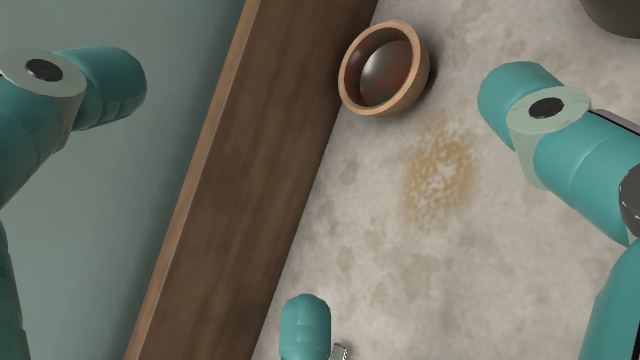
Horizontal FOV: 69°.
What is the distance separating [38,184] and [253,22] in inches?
5.79

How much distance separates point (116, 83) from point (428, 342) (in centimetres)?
20.7

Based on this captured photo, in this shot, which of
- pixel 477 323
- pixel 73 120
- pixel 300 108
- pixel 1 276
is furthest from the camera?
pixel 300 108

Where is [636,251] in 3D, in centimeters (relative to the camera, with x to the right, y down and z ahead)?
(4.3, 1.0, 6.3)

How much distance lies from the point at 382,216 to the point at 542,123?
0.194m

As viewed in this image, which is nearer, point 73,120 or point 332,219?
point 73,120

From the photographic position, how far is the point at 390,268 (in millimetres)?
273

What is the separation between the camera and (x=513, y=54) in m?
0.248

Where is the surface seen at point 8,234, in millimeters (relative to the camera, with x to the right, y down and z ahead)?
(-167, 29, 248)

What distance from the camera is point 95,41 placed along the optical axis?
0.823ft

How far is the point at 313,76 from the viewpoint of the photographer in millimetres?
301

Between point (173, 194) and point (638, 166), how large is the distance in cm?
27.7

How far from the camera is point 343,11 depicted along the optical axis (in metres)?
0.303

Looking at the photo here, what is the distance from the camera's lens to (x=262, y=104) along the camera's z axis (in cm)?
28.0

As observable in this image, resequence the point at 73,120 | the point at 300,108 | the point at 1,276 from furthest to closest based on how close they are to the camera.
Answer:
the point at 300,108 → the point at 73,120 → the point at 1,276

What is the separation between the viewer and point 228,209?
11.21 inches

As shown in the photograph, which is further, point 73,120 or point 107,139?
point 107,139

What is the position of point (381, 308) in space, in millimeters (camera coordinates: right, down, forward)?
(36, 75, 271)

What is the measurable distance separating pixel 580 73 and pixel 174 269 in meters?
0.239

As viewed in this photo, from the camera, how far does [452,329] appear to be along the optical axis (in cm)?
24.0

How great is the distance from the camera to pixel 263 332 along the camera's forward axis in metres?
0.333

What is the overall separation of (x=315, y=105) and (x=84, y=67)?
21.6 cm
